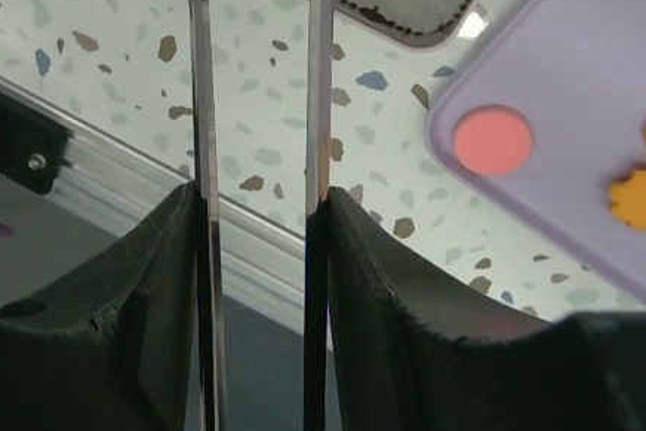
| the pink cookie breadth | 45 mm. |
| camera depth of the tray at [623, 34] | 305 mm. |
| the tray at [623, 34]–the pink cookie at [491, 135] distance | 87 mm. |
